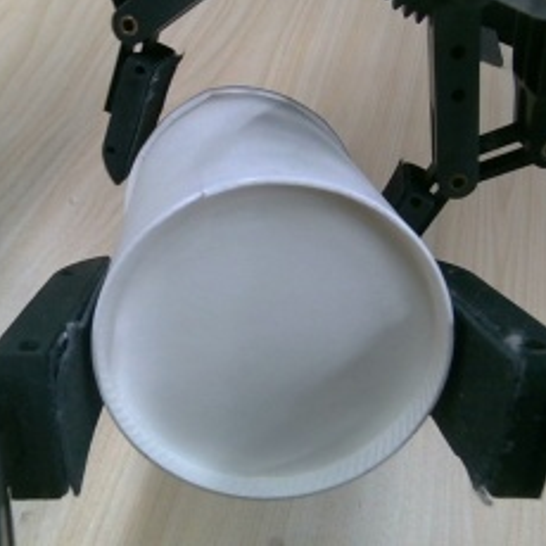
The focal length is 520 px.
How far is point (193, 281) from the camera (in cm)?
7.6
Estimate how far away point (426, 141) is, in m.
0.317
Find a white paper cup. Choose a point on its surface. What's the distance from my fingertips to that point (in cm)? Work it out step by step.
Where the fingertips would meet: at (253, 295), depth ≈ 11.4 cm
White paper cup: at (274, 319), depth ≈ 7.7 cm
Forward = object depth - fingertip depth = 7.7 - 11.4 = -3.7 cm
Right of the fingertips ≈ 0.0 cm
Down from the fingertips ≈ 0.1 cm
Total distance = √(forward² + right² + down²) = √((-3.7)² + 0.0² + 0.1²) = 3.7 cm
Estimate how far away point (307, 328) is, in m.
0.078
